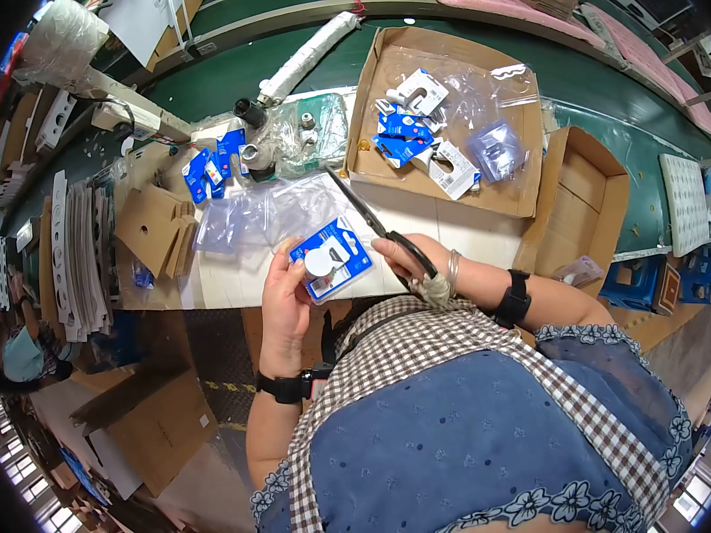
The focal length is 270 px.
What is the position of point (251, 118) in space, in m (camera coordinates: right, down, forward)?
(-0.180, -0.253, 0.394)

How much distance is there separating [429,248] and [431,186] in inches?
8.20

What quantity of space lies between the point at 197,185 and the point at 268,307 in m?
0.331

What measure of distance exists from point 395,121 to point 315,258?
29.7 cm

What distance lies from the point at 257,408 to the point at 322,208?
1.143 feet

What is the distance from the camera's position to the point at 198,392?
1.231 m

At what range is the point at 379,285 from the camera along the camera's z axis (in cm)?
49.2

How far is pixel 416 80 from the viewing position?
406mm

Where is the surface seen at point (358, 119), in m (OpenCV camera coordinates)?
(0.004, -0.258, 0.431)

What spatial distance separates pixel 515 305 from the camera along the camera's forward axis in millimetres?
283

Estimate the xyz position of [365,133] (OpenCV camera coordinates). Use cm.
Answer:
(1.7, -24.7, 46.5)

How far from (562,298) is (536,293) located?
0.038 m

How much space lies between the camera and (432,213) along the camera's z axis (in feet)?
1.572

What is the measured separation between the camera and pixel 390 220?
0.485 m

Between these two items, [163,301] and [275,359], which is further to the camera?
[163,301]

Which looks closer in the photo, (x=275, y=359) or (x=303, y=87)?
(x=275, y=359)

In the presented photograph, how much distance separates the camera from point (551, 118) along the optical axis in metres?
0.443

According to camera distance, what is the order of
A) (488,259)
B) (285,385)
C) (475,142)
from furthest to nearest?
(488,259) → (475,142) → (285,385)

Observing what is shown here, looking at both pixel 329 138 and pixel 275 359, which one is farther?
pixel 329 138

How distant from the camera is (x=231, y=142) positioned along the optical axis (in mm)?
433

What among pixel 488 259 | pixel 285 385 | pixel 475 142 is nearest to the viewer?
pixel 285 385

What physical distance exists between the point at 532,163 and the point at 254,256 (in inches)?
22.55

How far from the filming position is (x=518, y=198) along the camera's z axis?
464mm
